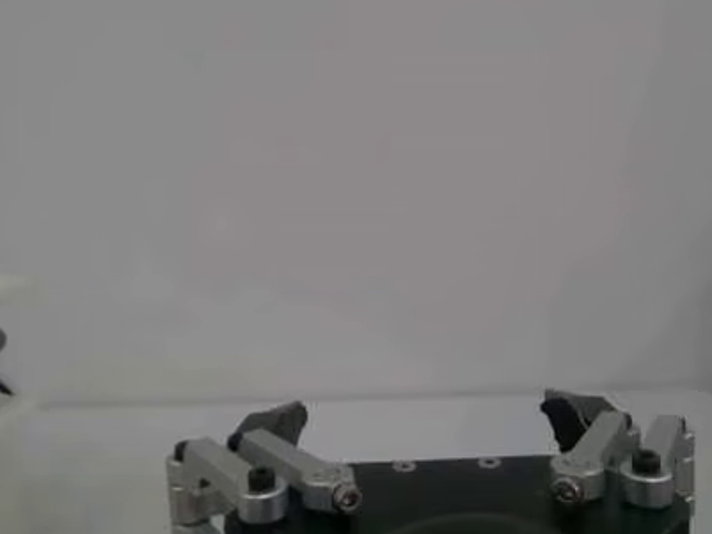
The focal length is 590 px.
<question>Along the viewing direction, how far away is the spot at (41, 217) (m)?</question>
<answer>0.628</answer>
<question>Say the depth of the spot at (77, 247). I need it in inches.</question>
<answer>24.8</answer>
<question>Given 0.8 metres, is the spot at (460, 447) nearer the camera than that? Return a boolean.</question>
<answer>true</answer>
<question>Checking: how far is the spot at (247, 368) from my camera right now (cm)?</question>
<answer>63.4</answer>
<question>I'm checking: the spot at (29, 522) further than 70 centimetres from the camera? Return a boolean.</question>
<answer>false</answer>
